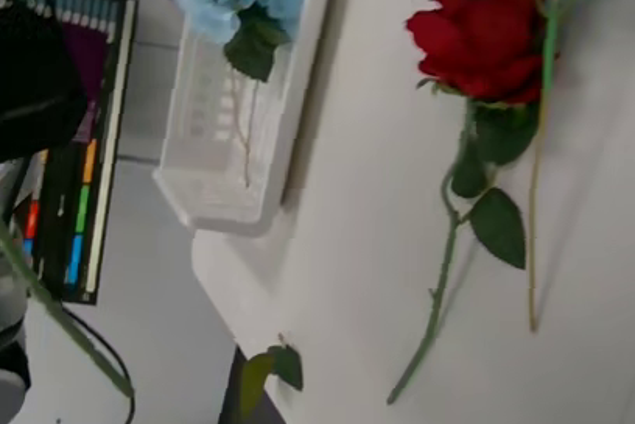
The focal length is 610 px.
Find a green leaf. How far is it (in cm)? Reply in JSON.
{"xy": [494, 219], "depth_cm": 38.5}
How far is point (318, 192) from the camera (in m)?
0.654
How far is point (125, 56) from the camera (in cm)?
205.6
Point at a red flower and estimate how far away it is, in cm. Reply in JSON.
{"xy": [487, 42], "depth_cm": 33.8}
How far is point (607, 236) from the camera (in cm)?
31.5
